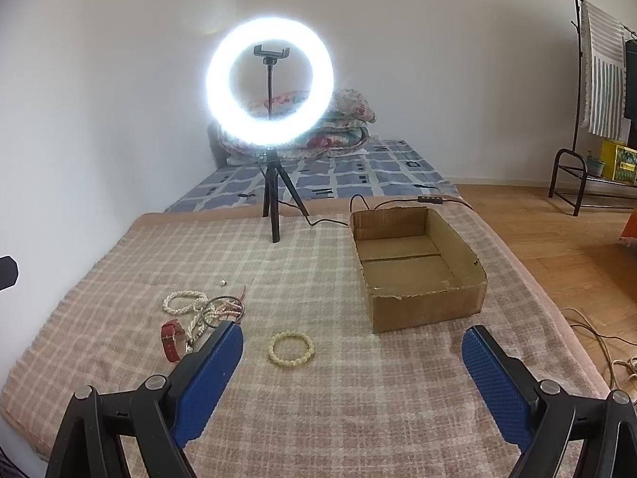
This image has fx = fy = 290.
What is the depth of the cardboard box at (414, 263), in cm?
47.7
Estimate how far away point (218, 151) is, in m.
1.34
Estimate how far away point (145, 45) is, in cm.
60.9
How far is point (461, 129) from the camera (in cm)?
173.3
